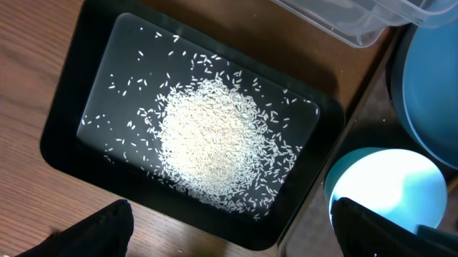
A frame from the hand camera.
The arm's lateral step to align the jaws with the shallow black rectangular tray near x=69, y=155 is 7.2 inches left.
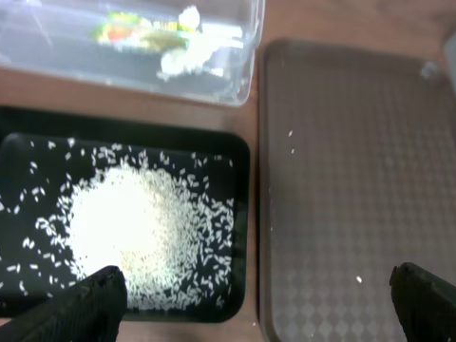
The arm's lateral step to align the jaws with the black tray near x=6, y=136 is 10.3 inches left.
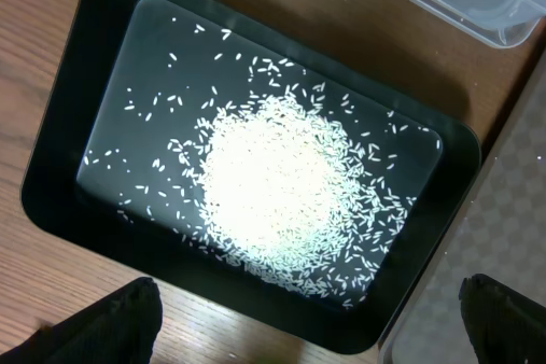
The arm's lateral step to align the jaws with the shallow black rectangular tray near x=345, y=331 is 1.2 inches right.
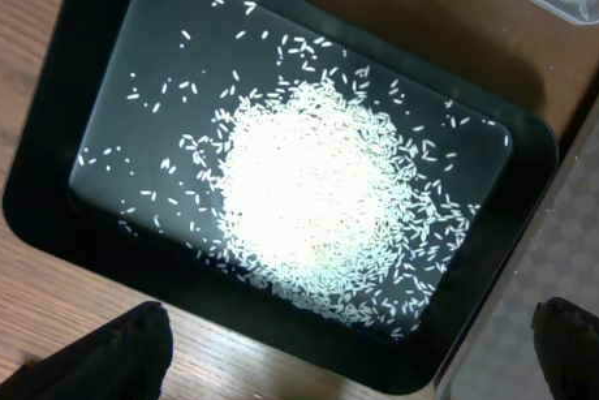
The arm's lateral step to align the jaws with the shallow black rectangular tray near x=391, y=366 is 1.1 inches right.
